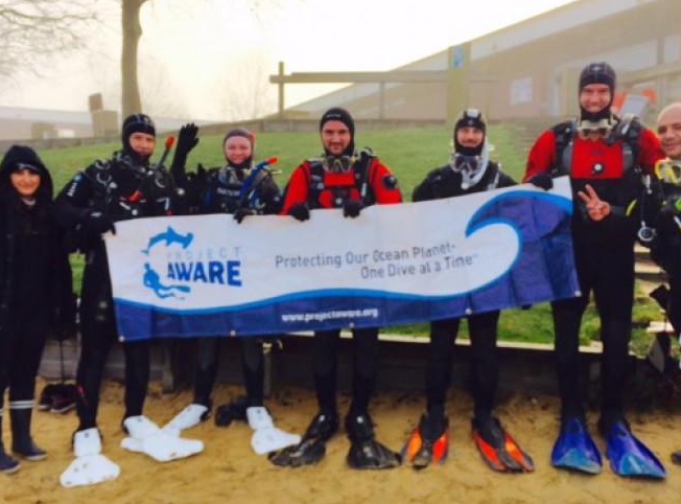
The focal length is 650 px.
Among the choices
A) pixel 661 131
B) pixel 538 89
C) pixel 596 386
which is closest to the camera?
pixel 661 131

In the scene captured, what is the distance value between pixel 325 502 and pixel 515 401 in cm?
197

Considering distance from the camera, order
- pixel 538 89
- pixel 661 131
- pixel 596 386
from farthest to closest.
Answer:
pixel 538 89
pixel 596 386
pixel 661 131

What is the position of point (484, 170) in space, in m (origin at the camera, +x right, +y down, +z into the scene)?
(1.04, -0.58, 4.65)

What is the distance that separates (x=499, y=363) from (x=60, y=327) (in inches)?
135

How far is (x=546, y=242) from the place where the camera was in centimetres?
458

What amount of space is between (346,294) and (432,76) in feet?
43.7

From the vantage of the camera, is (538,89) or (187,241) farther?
(538,89)

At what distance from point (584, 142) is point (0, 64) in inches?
1291

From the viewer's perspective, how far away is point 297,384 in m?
5.67

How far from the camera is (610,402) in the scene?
14.9ft

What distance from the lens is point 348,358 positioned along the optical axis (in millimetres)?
5542

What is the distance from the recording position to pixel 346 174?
4724mm

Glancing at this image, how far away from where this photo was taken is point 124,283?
4.82m

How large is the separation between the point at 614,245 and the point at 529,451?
5.14 feet

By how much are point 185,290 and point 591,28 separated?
69.1ft

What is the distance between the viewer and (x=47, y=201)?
15.2 feet

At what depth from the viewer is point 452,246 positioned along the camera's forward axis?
15.4 ft

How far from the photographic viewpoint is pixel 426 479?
13.9 ft

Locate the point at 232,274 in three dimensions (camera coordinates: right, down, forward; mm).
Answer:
(-810, 168, 4843)

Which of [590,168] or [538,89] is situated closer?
[590,168]

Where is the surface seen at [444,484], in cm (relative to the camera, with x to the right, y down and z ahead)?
(67, 150, 415)
